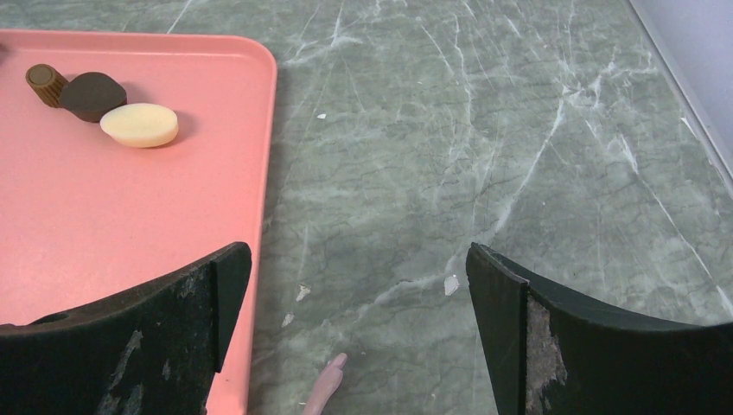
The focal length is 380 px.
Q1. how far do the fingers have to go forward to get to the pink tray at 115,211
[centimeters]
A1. Estimated 4.6 centimeters.

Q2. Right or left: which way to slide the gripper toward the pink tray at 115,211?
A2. Left, no doubt.

